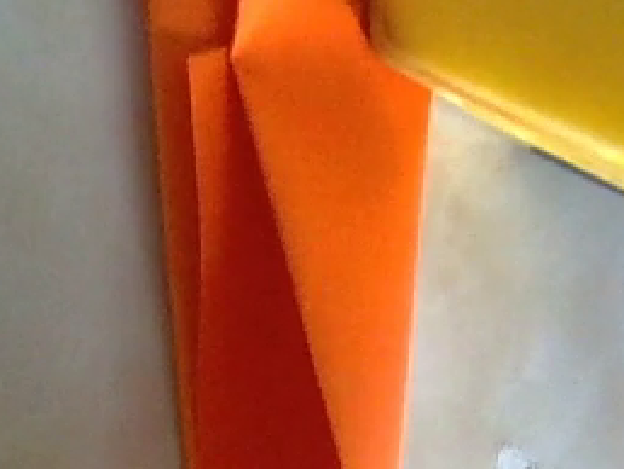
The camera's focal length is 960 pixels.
Q1. For this image, determine the depth of the point at (412, 339). (in inches) Round it. Leave out the unit.
A1. 4

Q2. distance from camera to the point at (596, 426) in inches? Round it. Leave out the unit.
A2. 6

Q3. What's the camera's distance to the point at (64, 27) in inches? Round it. Leave out the unit.
A3. 3

Q4. I'm wondering how far the point at (412, 339) is from the point at (441, 105). (in inches) Round it. Leave out the unit.
A4. 1

Q5. Is it the case that the point at (468, 380) is closer to the camera than the point at (182, 143)?
A5. no

Q6. Could you work out the distance between the point at (182, 143) and the point at (468, 380) in inches? Round it. Leave out the unit.
A6. 2

Q7. Tell me the distance from the viewpoint to the point at (441, 105). (in inches) Round it. Leave out the unit.
A7. 4

Q8. What is the depth value of the point at (380, 201) in inches? Round it. Leave out the unit.
A8. 4

